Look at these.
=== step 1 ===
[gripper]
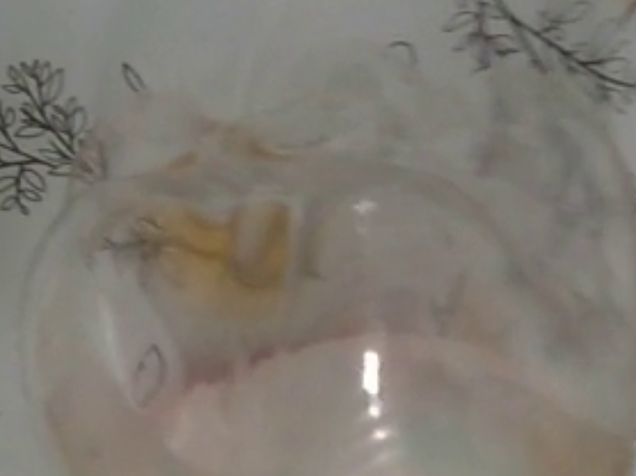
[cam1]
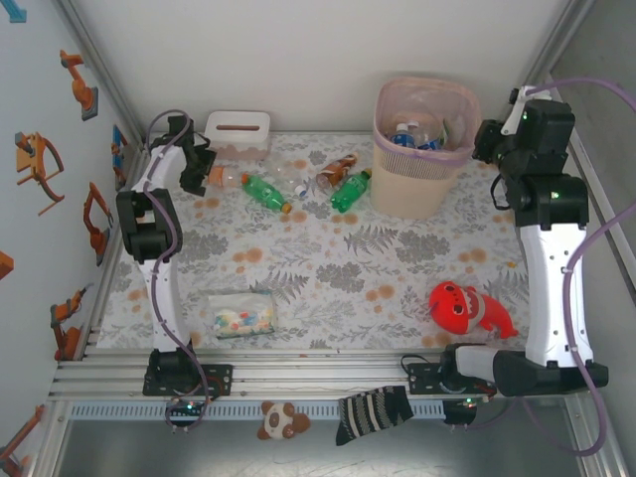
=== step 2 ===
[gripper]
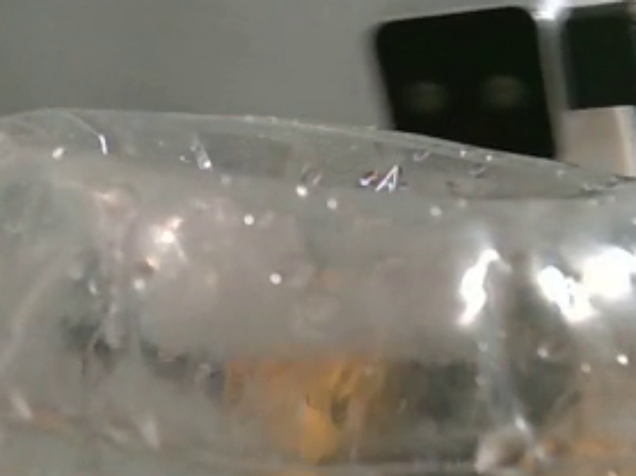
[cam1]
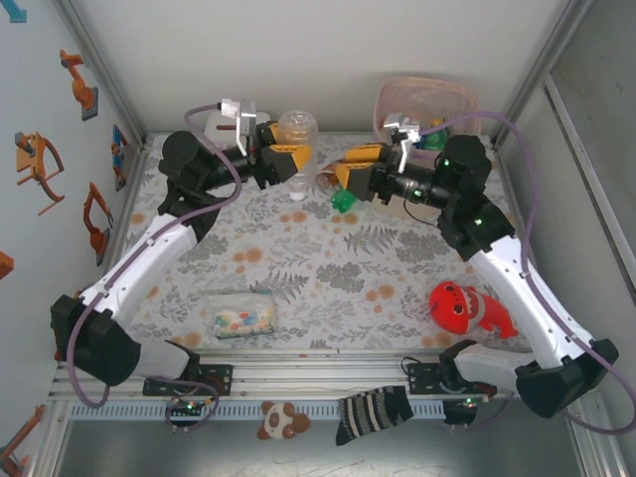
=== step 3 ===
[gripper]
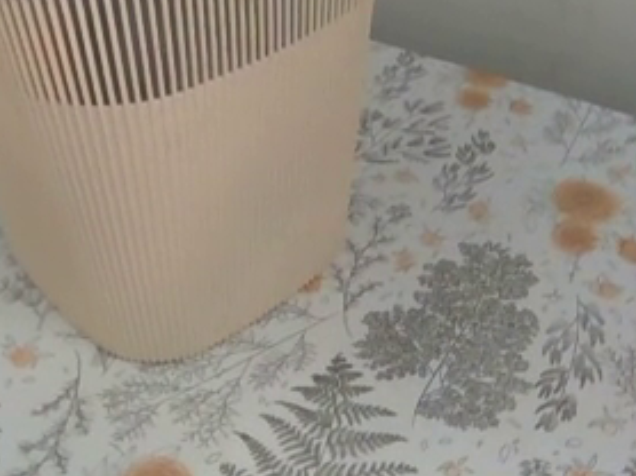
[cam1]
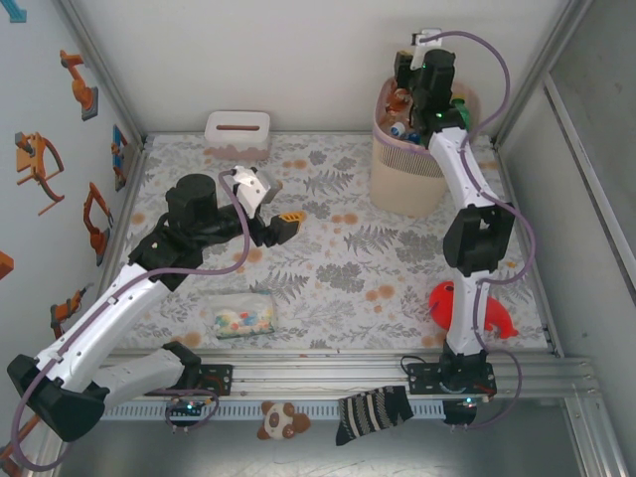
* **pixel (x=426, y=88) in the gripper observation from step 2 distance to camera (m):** 0.216
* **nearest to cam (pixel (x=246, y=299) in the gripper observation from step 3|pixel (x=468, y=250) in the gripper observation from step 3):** pixel (x=246, y=299) in the gripper observation from step 3
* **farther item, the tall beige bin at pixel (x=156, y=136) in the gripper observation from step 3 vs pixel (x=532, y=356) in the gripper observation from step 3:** pixel (x=532, y=356) in the gripper observation from step 3
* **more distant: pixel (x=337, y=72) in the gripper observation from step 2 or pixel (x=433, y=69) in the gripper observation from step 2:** pixel (x=337, y=72) in the gripper observation from step 2
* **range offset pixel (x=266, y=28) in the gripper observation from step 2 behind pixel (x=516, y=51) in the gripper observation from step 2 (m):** 0.562
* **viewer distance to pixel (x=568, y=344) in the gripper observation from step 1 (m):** 0.167
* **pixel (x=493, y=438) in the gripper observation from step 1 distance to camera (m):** 0.161
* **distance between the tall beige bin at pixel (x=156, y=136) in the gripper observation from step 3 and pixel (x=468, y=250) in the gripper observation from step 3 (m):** 0.276
